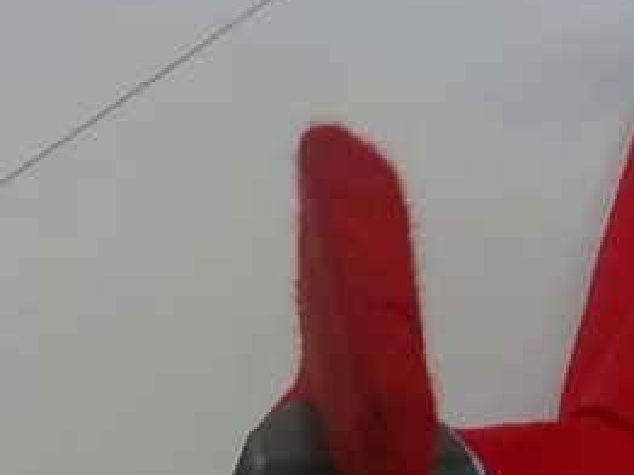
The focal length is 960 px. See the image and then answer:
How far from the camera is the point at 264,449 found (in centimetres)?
7.2

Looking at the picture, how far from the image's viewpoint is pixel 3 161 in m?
0.38

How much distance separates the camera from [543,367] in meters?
0.25

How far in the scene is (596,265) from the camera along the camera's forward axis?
11.08 inches

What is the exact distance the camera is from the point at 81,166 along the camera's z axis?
1.229ft

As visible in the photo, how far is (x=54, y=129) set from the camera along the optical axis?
1.349 feet

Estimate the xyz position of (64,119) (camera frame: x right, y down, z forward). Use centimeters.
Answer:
(-11.2, -5.1, 42.2)

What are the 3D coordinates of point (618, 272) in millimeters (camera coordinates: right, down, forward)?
(81, 10, 265)

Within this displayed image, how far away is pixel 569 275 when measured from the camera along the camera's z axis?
0.991 feet

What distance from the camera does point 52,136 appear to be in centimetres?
40.1

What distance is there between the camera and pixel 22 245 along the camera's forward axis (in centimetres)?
30.8
